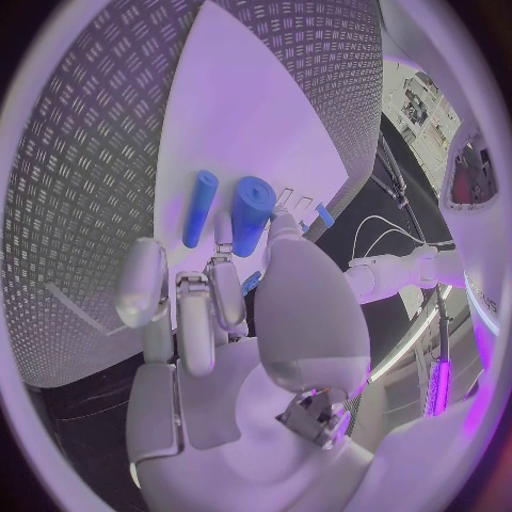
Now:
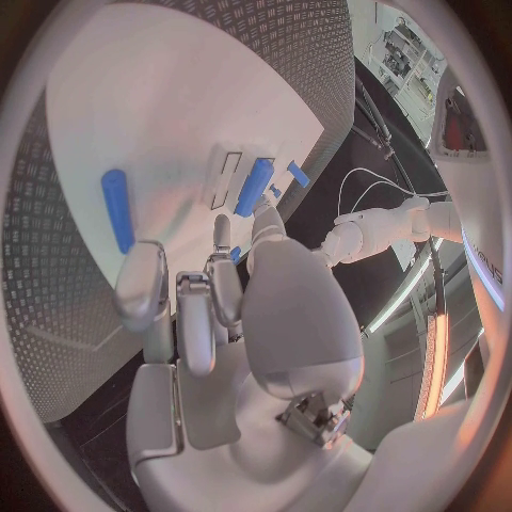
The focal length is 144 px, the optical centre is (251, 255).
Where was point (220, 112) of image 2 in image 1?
[287, 154]
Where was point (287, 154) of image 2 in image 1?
[318, 196]
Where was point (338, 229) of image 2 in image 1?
[352, 271]
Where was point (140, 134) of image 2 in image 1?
[235, 150]
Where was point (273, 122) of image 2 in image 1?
[316, 168]
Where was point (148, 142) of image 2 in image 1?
[238, 159]
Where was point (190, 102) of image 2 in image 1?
[272, 140]
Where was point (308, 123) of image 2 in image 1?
[339, 172]
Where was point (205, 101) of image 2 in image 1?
[281, 143]
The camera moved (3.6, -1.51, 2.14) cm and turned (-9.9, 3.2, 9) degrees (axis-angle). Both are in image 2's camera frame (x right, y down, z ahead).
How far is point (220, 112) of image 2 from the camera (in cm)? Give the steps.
Same point in image 1: (287, 154)
Lens distortion: too large to triangulate
Depth ~ 8.3 cm
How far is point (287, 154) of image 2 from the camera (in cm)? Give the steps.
Same point in image 1: (318, 196)
Lens distortion: too large to triangulate
Depth ~ 20.8 cm
